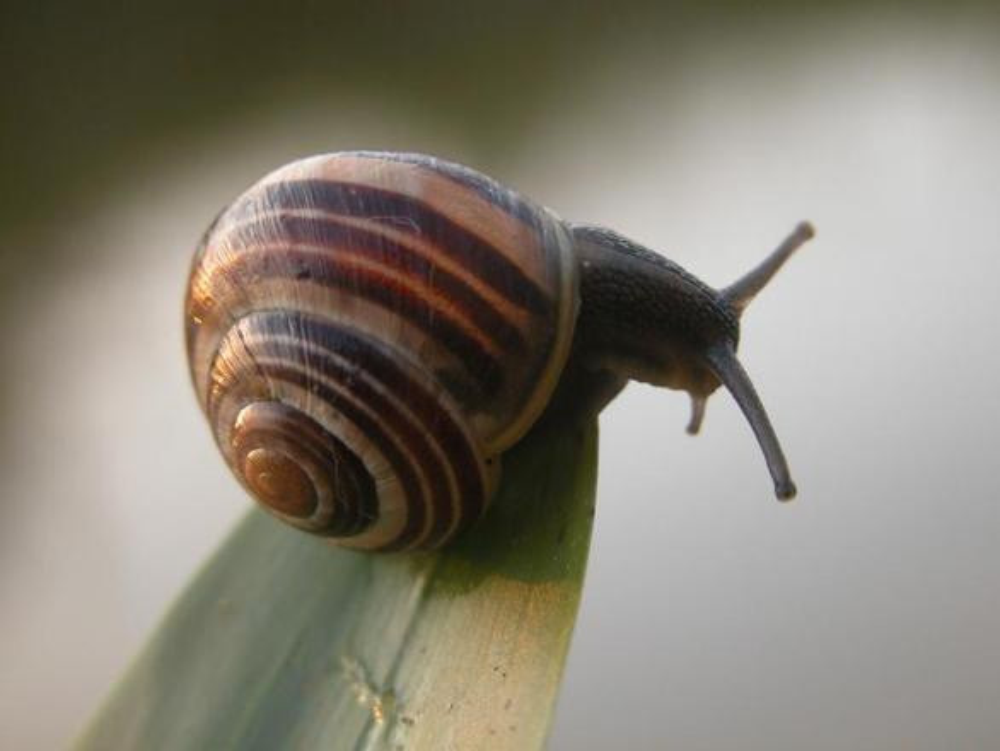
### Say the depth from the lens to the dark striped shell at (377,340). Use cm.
6.8

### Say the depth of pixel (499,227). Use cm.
6.9

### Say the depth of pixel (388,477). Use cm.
6.9

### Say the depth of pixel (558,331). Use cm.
7.1

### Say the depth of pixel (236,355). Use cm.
7.0

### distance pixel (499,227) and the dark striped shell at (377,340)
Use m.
0.008

